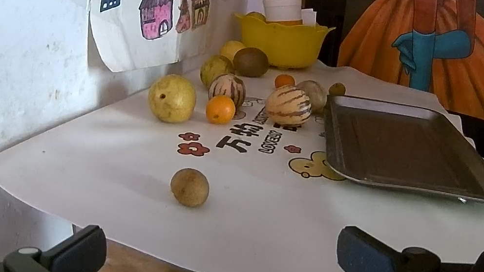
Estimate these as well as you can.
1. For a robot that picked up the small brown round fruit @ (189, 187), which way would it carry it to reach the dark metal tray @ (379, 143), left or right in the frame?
right
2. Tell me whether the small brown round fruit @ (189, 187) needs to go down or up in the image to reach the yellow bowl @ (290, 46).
up
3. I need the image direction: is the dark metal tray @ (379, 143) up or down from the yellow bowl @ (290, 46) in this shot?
down
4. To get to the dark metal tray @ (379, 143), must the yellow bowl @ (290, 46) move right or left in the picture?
right
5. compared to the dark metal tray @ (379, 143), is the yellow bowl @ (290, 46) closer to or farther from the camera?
farther
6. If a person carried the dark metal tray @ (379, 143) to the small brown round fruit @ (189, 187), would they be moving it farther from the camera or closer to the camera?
closer
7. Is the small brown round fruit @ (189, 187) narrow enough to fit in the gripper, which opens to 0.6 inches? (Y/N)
N
